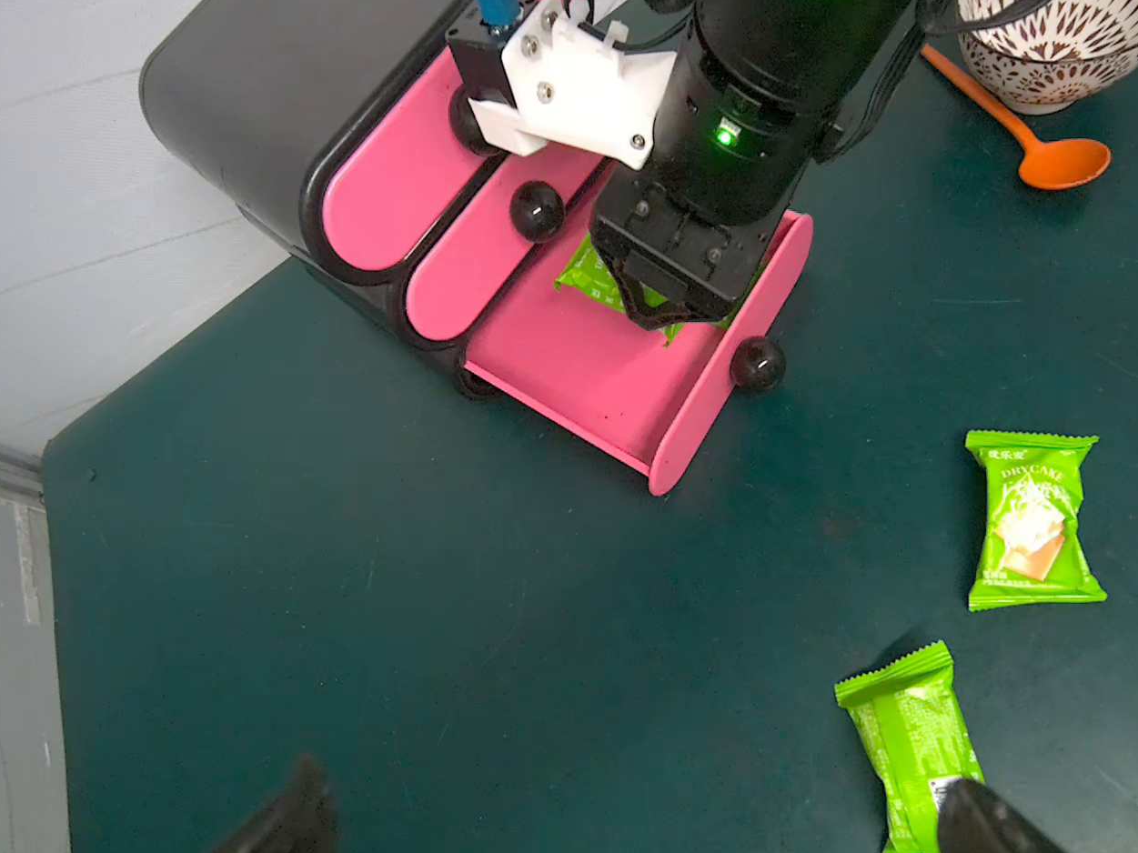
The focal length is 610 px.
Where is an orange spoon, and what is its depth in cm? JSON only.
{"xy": [1070, 163], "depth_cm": 34.9}
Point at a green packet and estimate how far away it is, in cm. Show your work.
Position in the image: (900, 701)
Edge pixels: (879, 777), (973, 751)
Size in the image = √((973 - 879)² + (777 - 751)²) = 98 px
True size ≈ 4.0 cm
Distance = focal length × true size / size in the image = 610 × 4.0 / 98 = 24.9 cm
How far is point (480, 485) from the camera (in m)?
0.394
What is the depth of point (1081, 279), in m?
0.329
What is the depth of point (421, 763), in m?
0.342
